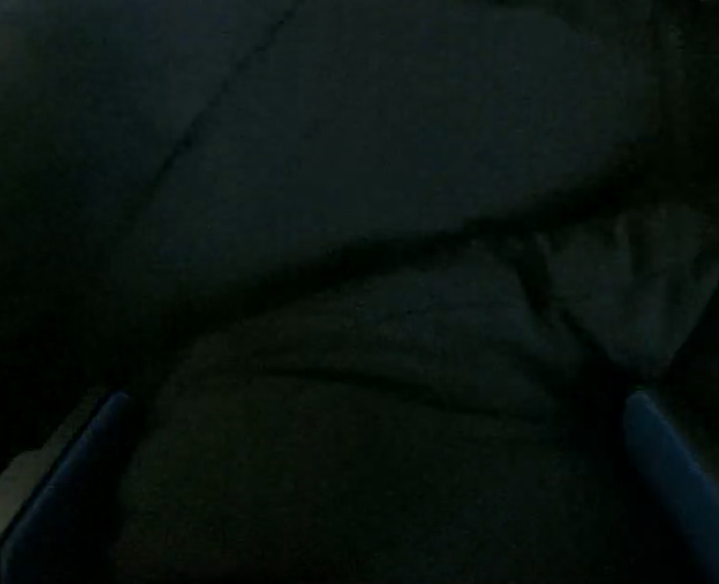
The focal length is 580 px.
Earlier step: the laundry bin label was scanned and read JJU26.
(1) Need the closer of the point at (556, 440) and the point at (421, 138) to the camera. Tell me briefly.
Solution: Should be the point at (556, 440).
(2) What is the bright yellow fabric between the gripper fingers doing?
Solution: The fabric between the gripper fingers is dark, not bright yellow, and it is just lying there.
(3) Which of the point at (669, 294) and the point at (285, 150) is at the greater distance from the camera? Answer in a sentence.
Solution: The point at (285, 150) is deeper.
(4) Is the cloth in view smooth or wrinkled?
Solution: The cloth is wrinkled, with several creases and folds across it.
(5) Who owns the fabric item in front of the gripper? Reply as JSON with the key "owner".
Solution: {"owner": "can't tell from the photo"}
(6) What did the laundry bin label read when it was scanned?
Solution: The laundry bin label read JJU26.
